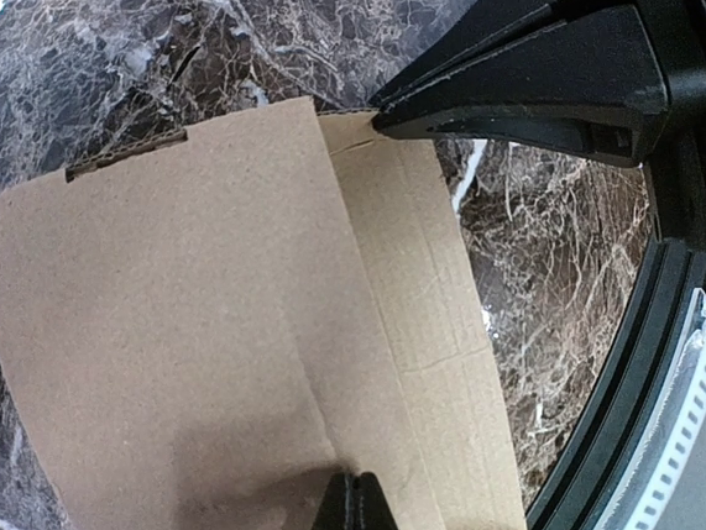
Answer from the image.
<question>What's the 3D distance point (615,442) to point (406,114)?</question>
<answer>19.8 cm</answer>
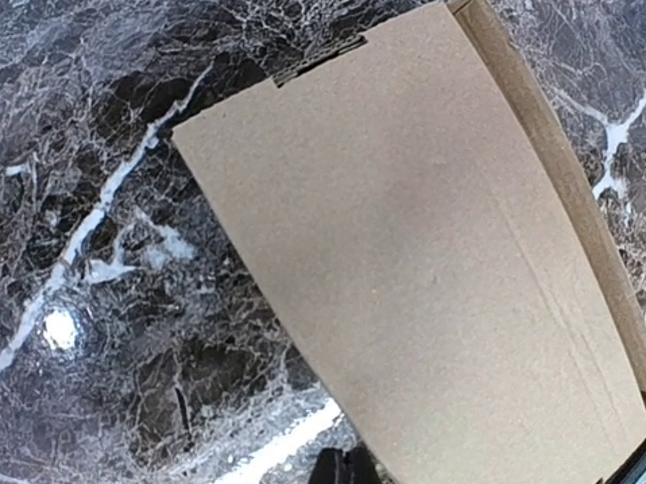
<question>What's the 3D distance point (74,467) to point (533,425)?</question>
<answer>17.2 cm</answer>
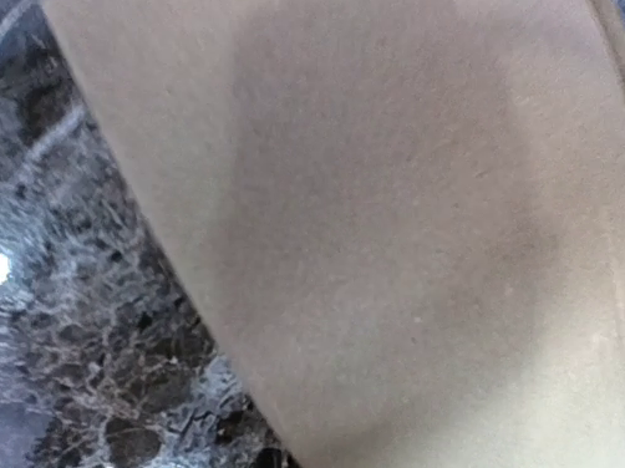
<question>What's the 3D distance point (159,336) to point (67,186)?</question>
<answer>4.3 cm</answer>
